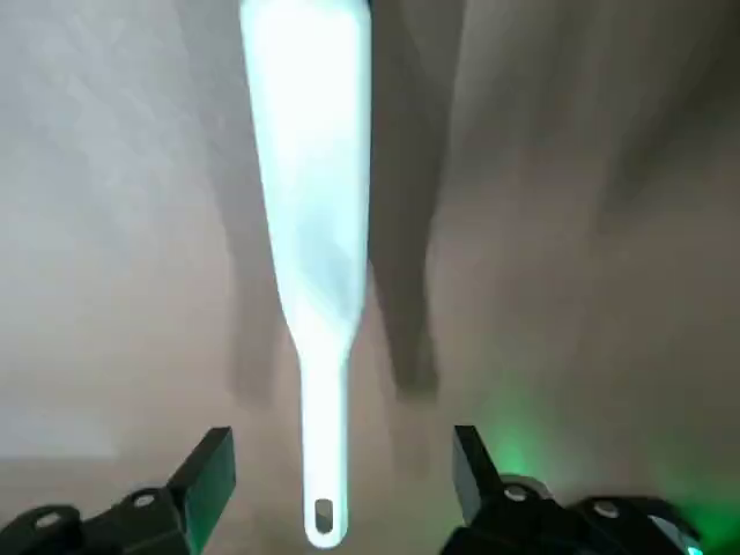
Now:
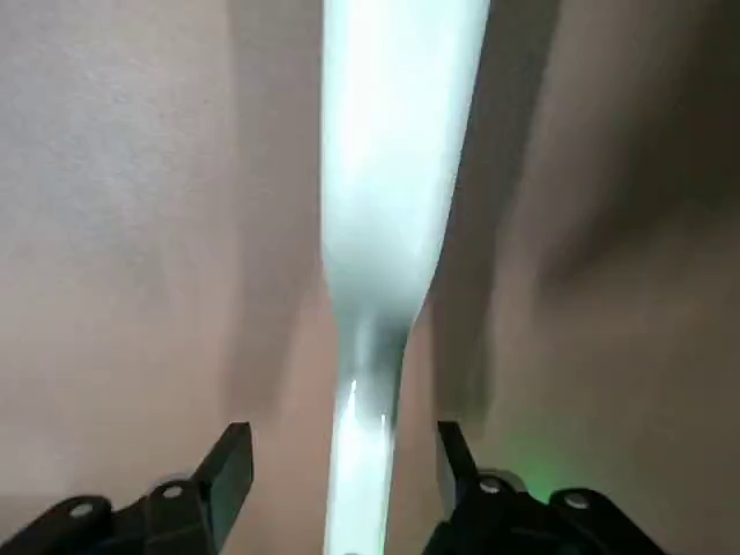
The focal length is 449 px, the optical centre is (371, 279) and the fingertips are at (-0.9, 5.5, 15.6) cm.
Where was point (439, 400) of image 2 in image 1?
[398, 379]
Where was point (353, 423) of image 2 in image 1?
[313, 425]
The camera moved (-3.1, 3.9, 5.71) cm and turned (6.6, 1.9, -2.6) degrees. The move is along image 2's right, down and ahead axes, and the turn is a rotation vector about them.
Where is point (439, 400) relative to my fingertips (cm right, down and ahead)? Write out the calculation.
In image 1: (398, 379)
Lens distortion: small
With the camera's turn undone = (398, 379) rotated by (-6.6, -1.9, 2.6) degrees = (378, 436)
Shift in x = 378 − 439 = -61 px
Pixels from centre = 378 − 371 = 7 px
Depth = (focal length × move right − pixels from centre × move ahead) / shift = (449 × (-3.1) − 7 × 5.71) / (-61) = (-1391.9 − 39.97) / (-61) = -1431.87 / (-61) = 23.5 cm
Right of the camera = (x − centre x) × depth / focal length = (439 − 371) × 23.5 / 449 = 3.6 cm
Down from the camera = (y − centre y) × depth / focal length = (400 − 279) × 23.5 / 449 = 6.3 cm
Offset = (right, down, depth) − fingertips = (3.6, 6.3, 23.5) − (-0.9, 5.5, 15.6) = (4.5, 0.8, 7.9) cm
Between the fingers? no
